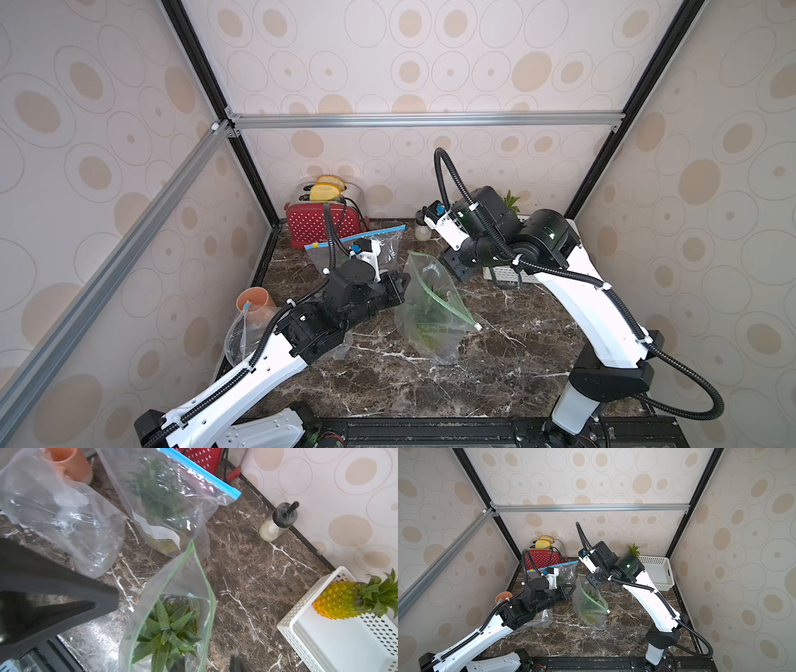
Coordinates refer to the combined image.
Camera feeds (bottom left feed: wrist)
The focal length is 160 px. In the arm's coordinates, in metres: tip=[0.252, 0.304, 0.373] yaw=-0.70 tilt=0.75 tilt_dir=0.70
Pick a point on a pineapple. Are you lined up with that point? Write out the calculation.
Pineapple: pixel (164, 630)
Spot straight below the gripper: (187, 634)
Error right in the picture ≈ -0.041 m
Error up in the picture ≈ 0.016 m
Picture right, in the arm's axes = (cos(yaw), sin(yaw)) = (cos(-0.70), sin(-0.70)) = (0.765, -0.644)
Picture up, in the arm's axes = (-sin(yaw), cos(yaw)) = (0.644, 0.765)
Move = error right × picture right + error up × picture up = -0.041 × (0.765, -0.644) + 0.016 × (0.644, 0.765) = (-0.021, 0.039) m
Goal = tip + move = (0.252, 0.304) + (-0.021, 0.039) = (0.231, 0.343) m
Distance to move = √((-0.021)² + 0.039²) = 0.044 m
Lined up (within 0.02 m)? 0.044 ≥ 0.02, so no
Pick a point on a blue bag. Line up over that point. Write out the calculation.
Blue bag: pixel (162, 499)
Spot straight below the gripper: (187, 634)
Error right in the picture ≈ -0.055 m
Error up in the picture ≈ 0.199 m
Picture right, in the arm's axes = (cos(yaw), sin(yaw)) = (cos(-0.70), sin(-0.70)) = (0.765, -0.644)
Picture up, in the arm's axes = (-sin(yaw), cos(yaw)) = (0.644, 0.765)
Move = error right × picture right + error up × picture up = -0.055 × (0.765, -0.644) + 0.199 × (0.644, 0.765) = (0.086, 0.188) m
Goal = tip + move = (0.252, 0.304) + (0.086, 0.188) = (0.338, 0.492) m
Distance to move = √(0.086² + 0.188²) = 0.207 m
Lined up before moving (within 0.02 m)? 0.207 ≥ 0.02, so no
